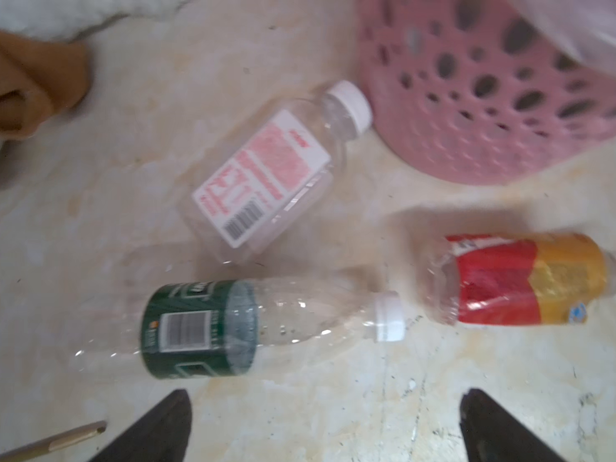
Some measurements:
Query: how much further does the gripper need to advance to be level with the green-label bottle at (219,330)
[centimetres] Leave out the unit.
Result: 6.7
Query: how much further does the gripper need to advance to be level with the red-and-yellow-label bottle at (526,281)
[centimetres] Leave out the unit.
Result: 7.7
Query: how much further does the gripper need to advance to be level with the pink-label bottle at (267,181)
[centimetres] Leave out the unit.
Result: 13.3
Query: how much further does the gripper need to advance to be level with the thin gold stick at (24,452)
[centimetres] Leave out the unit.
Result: 7.1
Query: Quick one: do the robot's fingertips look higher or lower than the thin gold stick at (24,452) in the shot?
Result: higher
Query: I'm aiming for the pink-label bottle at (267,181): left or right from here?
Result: left
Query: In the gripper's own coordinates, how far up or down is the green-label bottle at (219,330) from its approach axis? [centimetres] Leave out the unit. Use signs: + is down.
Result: 3.0
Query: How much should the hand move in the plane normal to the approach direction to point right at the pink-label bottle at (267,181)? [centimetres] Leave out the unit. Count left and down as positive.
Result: [4.0, -3.8]
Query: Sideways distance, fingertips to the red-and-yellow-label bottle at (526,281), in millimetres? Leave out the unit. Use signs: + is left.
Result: -119
